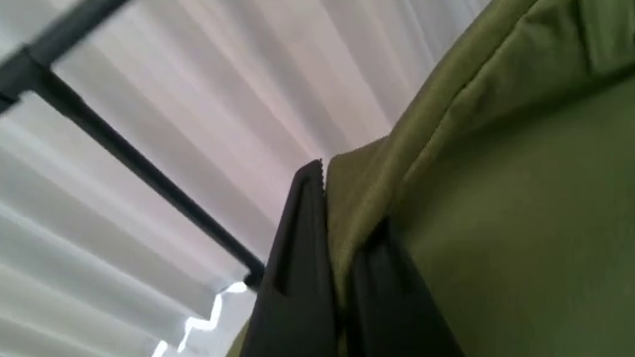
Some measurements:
- how far away is the surface at column 38, row 271 from the camera in this shot
No need to be exact.
- About 1.2 m
- how far away is the surface at column 332, row 130 from the camera in this shot
No need to be exact.
- About 1.3 m
- how far away is the surface at column 47, row 230 from the camera in this shot
No need to be exact.
- About 1.1 m
